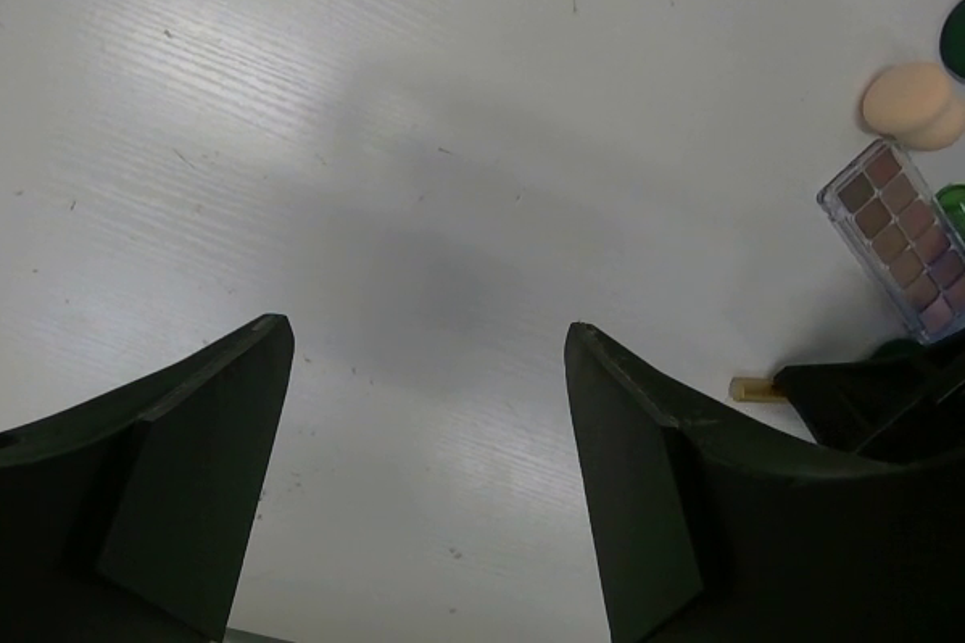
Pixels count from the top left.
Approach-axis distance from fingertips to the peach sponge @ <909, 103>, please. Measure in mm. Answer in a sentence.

The axial distance from the jaws to the peach sponge @ <909, 103> is 191 millimeters.

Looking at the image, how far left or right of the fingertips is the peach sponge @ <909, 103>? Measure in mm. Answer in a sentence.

The TCP must translate sideways to align with the peach sponge @ <909, 103>, by 244 millimeters to the right.

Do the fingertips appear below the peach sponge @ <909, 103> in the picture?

Yes.

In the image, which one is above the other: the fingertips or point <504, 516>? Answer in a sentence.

The fingertips appear above point <504, 516> in the image.

